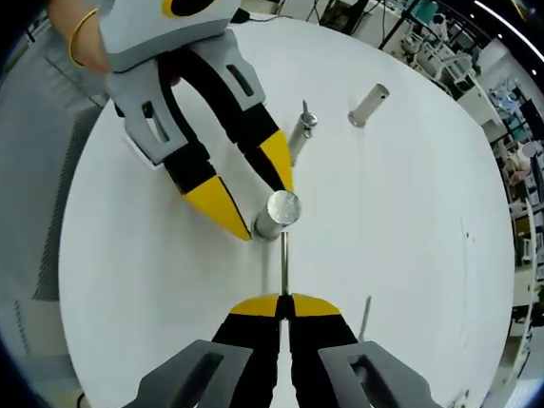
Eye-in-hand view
### For this image, is the camera closer to the loose cotter pin @ (364, 318) or not, when compared with the short upright metal pin @ (276, 209)?
No.

### Could you figure out which of the point at (301, 272) and the point at (343, 107) is farther away?
The point at (343, 107).

### Do you think the point at (363, 49) or the point at (123, 295) is closer to the camera?
The point at (123, 295).

### Of the two, the point at (144, 218) and the point at (405, 276), which is closest to the camera?
The point at (144, 218).

### How far from the camera would you say the point at (246, 155) is (cm)? No need to be exact.
12 cm.

